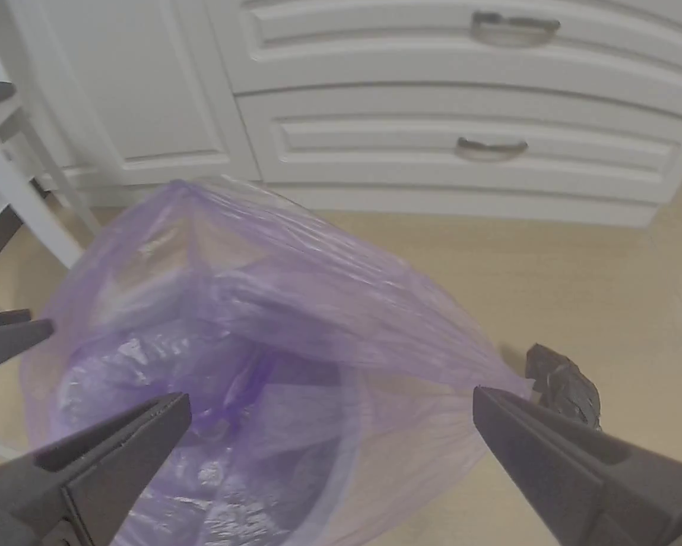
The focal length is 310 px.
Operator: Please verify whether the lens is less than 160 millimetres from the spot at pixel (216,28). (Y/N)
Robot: N
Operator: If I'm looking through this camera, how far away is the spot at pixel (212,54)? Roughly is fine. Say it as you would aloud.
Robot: Three hundred sixty-two millimetres
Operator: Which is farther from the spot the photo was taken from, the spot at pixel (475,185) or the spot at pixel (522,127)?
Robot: The spot at pixel (475,185)
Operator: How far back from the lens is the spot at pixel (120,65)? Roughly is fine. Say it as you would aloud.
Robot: Three hundred seventy-eight millimetres
